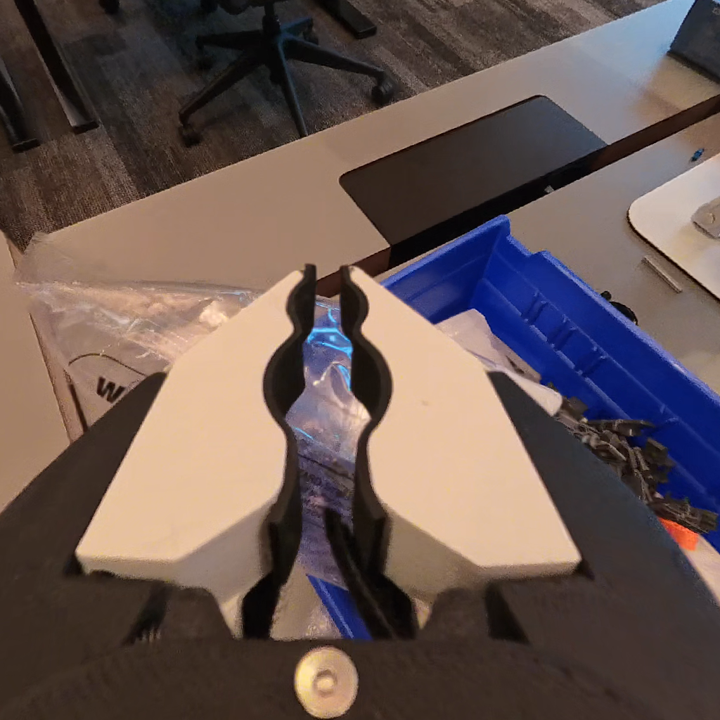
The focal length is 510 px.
Give me the depth of the spot at column 331, row 348. Measure in cm.

26.6

Work out whether the spot at column 374, row 132 or the spot at column 492, row 32 is the more distant one.

spot at column 492, row 32

I'm checking: the spot at column 144, row 337 further than 20 centimetres from the camera? True or false?

true

Say the depth of the spot at column 224, row 448. Measure in cm.

7.9

Report the depth value at the spot at column 239, row 102. Measure in cm.

159.1

Tell me how far into the scene the spot at column 52, row 85 sits, measured from the camera. Measure in cm.

153.4

